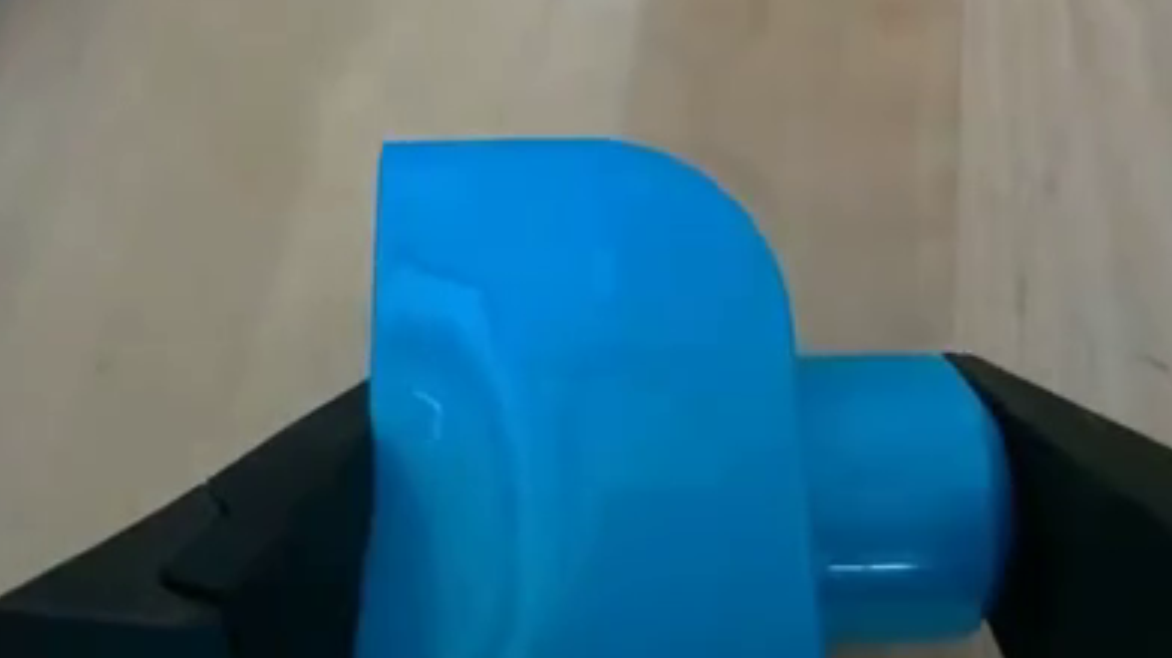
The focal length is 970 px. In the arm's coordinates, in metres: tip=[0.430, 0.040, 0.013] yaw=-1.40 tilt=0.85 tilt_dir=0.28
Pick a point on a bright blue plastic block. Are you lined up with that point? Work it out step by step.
Bright blue plastic block: pixel (605, 453)
Where the gripper would land if it went straight down: (671, 390)
Error right in the picture ≈ -0.005 m
Error up in the picture ≈ -0.013 m
Picture right, in the arm's axes = (cos(yaw), sin(yaw)) = (cos(-1.40), sin(-1.40)) = (0.170, -0.985)
Picture up, in the arm's axes = (-sin(yaw), cos(yaw)) = (0.985, 0.170)
Move = error right * picture right + error up * picture up = -0.005 * (0.170, -0.985) + (-0.013) * (0.985, 0.170) = (-0.014, 0.003) m
New position = tip + move = (0.430, 0.040) + (-0.014, 0.003) = (0.416, 0.043) m
Distance to move = sqrt((-0.014)^2 + 0.003^2) = 0.014 m
Lined up (within 0.02 m)? 0.014 < 0.02, so yes
